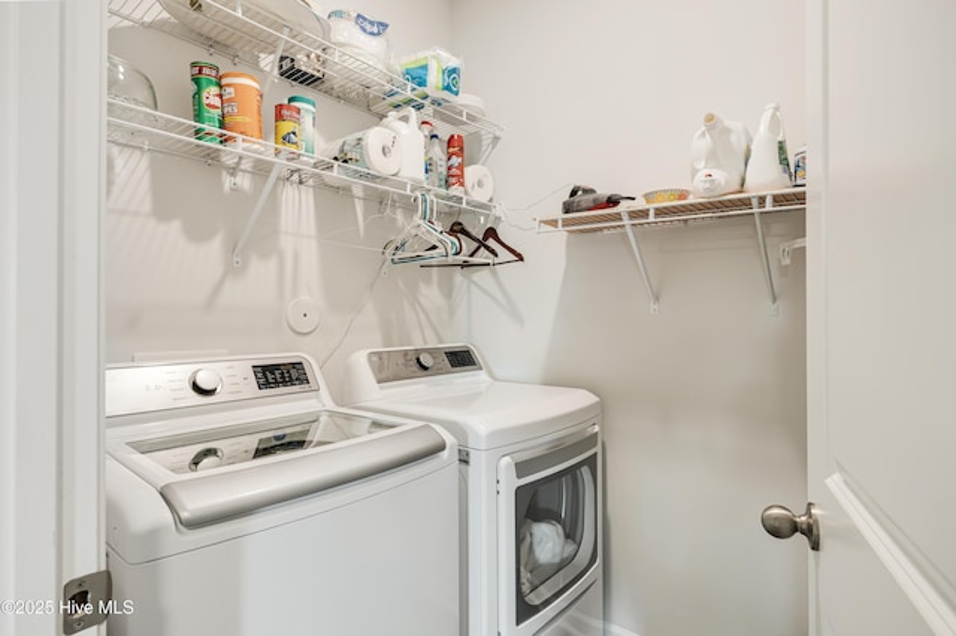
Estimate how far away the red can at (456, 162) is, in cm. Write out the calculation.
Opposite edges: (456, 133), (457, 192)
Real size ≈ 24.6 cm
Size in the image = √((457 − 456)² + (192 − 133)²) = 59 px
Focal length ≈ 470 px
Depth = focal length × real size / size in the image = 470 × 24.6 / 59 = 196.0 cm
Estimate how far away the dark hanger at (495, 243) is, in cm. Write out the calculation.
Opposite edges: (467, 256), (524, 256)
Real size ≈ 25.6 cm
Size in the image = 524 − 467 = 57 px
Depth = focal length × real size / size in the image = 470 × 25.6 / 57 = 211.1 cm
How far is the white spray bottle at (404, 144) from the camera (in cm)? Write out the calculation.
Opposite edges: (400, 109), (420, 182)
Real size ≈ 26.6 cm
Size in the image = √((420 − 400)² + (182 − 109)²) = 76 px
Depth = focal length × real size / size in the image = 470 × 26.6 / 76 = 164.5 cm
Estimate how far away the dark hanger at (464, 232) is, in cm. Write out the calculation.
Opposite edges: (450, 224), (498, 257)
Real size ≈ 25.7 cm
Size in the image = √((498 − 450)² + (257 − 224)²) = 58 px
Depth = focal length × real size / size in the image = 470 × 25.7 / 58 = 208.3 cm
